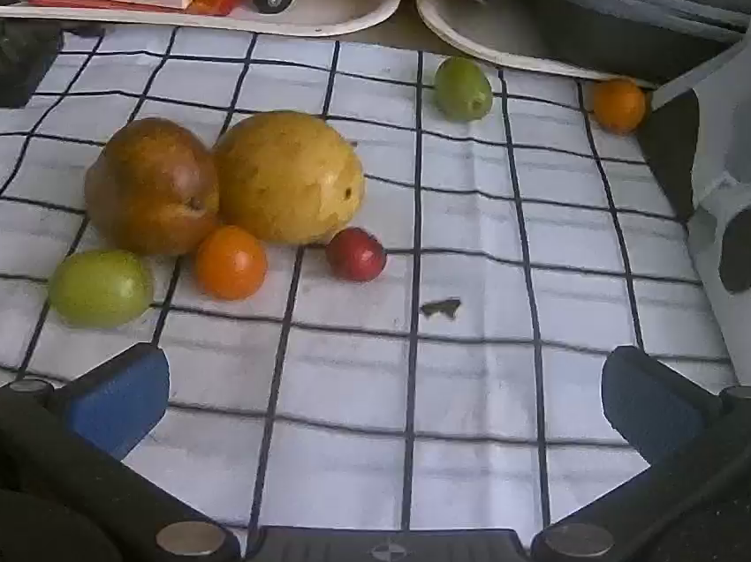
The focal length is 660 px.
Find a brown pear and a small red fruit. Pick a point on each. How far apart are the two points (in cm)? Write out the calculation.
Brown pear: at (154, 186), depth ≈ 21.2 cm
Small red fruit: at (357, 254), depth ≈ 24.4 cm
Gap across the image ≈ 7.1 cm
Depth gap = 24.4 − 21.2 = 3.2 cm
Straight-line distance = √(gap across the image² + depth gap²) = √(7.1² + 3.2²) = 7.8 cm
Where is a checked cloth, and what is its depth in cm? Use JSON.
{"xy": [485, 415], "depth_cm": 21.8}
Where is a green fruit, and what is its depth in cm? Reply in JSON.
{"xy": [101, 288], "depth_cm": 21.2}
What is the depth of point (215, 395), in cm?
21.3
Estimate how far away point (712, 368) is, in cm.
24.1
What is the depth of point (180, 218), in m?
0.216
